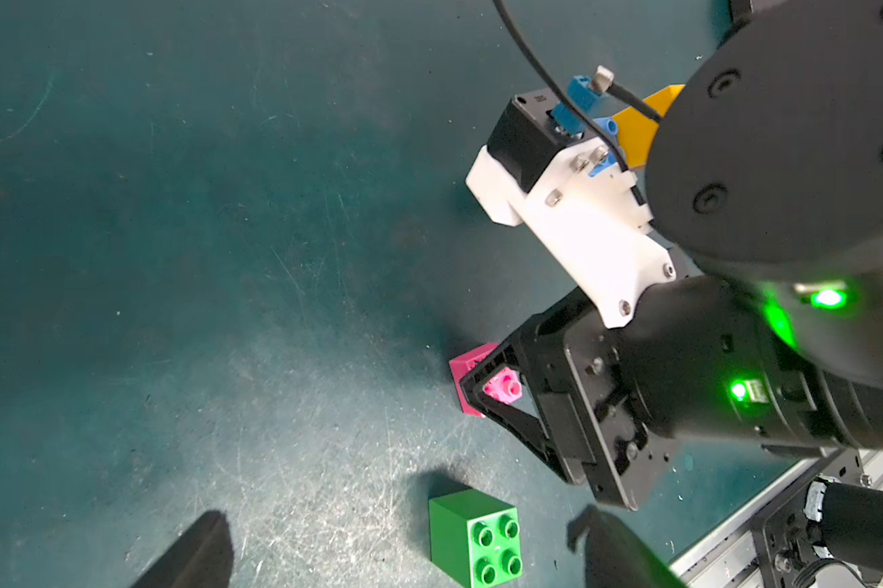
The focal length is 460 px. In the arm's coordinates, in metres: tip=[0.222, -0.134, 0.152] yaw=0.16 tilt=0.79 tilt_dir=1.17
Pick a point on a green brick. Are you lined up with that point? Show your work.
Green brick: pixel (473, 522)
Where the gripper would land, going straight down: (269, 447)
Gap right in the picture ≈ 0.092 m
Gap up in the picture ≈ -0.034 m
Picture right, in the arm's axes = (cos(yaw), sin(yaw)) = (cos(0.16), sin(0.16)) = (0.987, 0.159)
Picture up, in the arm's axes = (-sin(yaw), cos(yaw)) = (-0.159, 0.987)
Move = gap right × picture right + gap up × picture up = 0.092 × (0.987, 0.159) + (-0.034) × (-0.159, 0.987) = (0.096, -0.019) m
Target = tip + move = (0.222, -0.134) + (0.096, -0.019) = (0.318, -0.153) m
Distance to move = √(0.096² + (-0.019)²) = 0.098 m
Lined up (within 0.02 m)? 0.098 ≥ 0.02, so no
